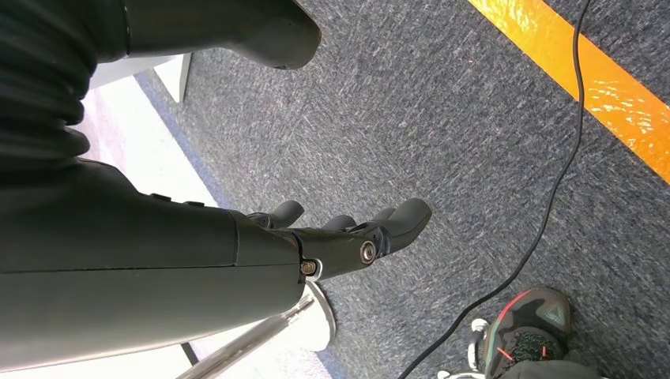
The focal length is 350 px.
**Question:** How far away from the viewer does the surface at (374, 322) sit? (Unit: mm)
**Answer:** 895mm

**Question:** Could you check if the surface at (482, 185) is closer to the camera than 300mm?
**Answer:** no

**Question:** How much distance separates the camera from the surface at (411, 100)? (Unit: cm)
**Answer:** 61.9cm

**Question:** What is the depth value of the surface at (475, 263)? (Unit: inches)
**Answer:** 25.5in

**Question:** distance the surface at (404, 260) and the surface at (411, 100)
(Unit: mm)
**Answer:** 339mm

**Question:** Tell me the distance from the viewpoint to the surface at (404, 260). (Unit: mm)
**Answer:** 760mm

